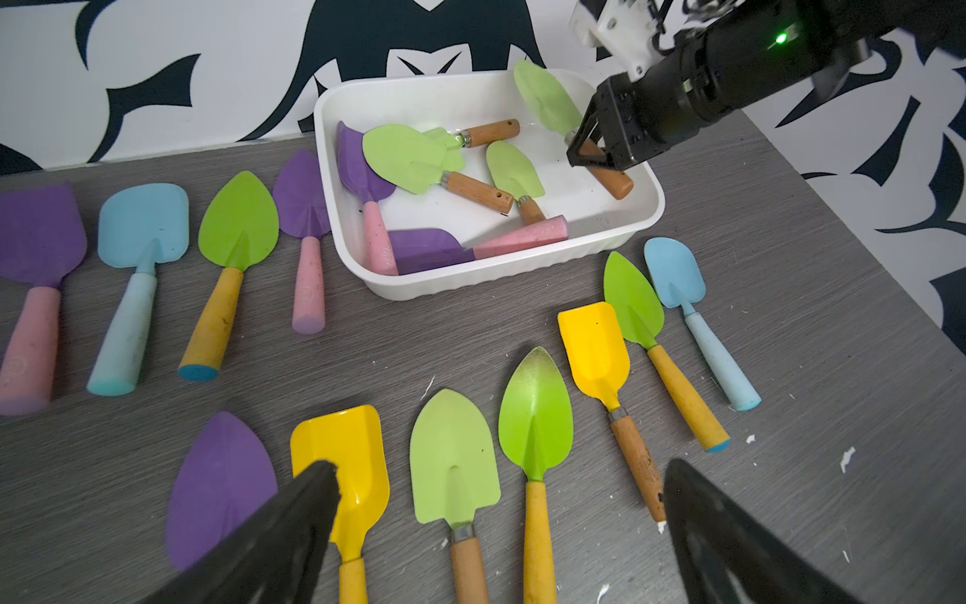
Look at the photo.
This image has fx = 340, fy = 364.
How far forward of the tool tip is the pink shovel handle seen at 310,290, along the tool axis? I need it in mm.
The remaining forward travel before the fingers are even with the pink shovel handle seen at 310,290 is 213 millimetres.
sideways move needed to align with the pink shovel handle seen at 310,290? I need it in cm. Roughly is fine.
Taken left-right from the claw, the pink shovel handle seen at 310,290 is located 17 centimetres left.
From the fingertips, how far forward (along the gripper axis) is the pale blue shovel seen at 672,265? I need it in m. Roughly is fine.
The forward offset of the pale blue shovel seen at 672,265 from the gripper's fingertips along the gripper's axis is 0.33 metres.
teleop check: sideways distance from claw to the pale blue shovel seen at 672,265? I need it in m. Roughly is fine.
The lateral move that lines the hand up with the pale blue shovel seen at 672,265 is 0.23 metres right.
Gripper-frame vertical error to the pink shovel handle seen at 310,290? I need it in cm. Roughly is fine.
The up/down move of the end effector in its own frame that lines it up with the pink shovel handle seen at 310,290 is 5 centimetres down.
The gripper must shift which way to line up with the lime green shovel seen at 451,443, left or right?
Horizontally, the lime green shovel seen at 451,443 is offset from the gripper to the left.
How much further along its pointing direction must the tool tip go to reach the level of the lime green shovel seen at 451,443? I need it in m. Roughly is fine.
The fingertips would come level with the lime green shovel seen at 451,443 after a forward move of 0.15 metres.
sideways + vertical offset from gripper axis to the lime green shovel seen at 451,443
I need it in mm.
The sideways and vertical offset from the gripper's axis to the lime green shovel seen at 451,443 is 37 millimetres left and 160 millimetres down.
